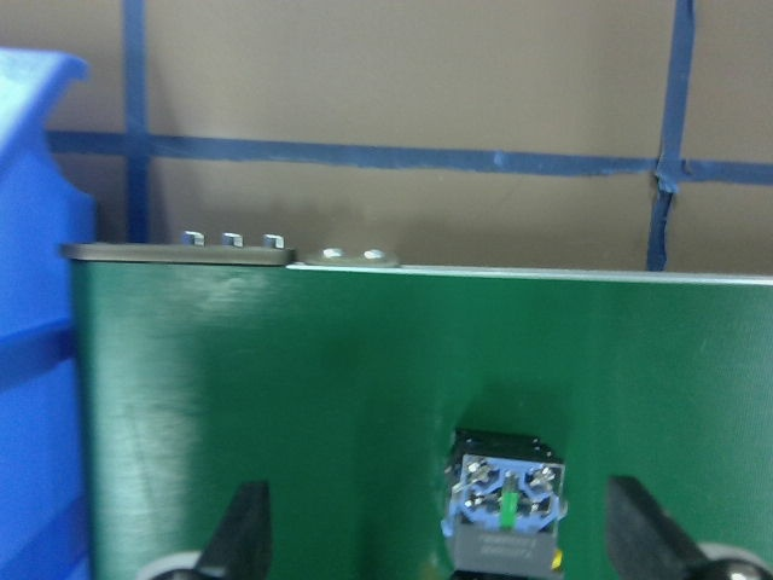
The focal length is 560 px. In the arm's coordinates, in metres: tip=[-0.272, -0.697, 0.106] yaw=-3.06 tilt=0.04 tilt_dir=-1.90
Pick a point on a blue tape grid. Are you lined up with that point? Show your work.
Blue tape grid: pixel (138, 145)
Where the gripper would land: (423, 442)
Gap right in the picture ≈ -0.125 m
Gap up in the picture ≈ 0.121 m
Picture right, in the arm's axes = (cos(yaw), sin(yaw)) = (cos(-3.06), sin(-3.06)) = (-0.997, -0.082)
Picture up, in the arm's axes = (-sin(yaw), cos(yaw)) = (0.082, -0.997)
Move = gap right × picture right + gap up × picture up = -0.125 × (-0.997, -0.082) + 0.121 × (0.082, -0.997) = (0.135, -0.110) m
New position = tip + move = (-0.272, -0.697) + (0.135, -0.110) = (-0.137, -0.807) m
Distance to move = √(0.135² + (-0.110)²) = 0.174 m
Lined up (within 0.02 m)? 0.174 ≥ 0.02, so no
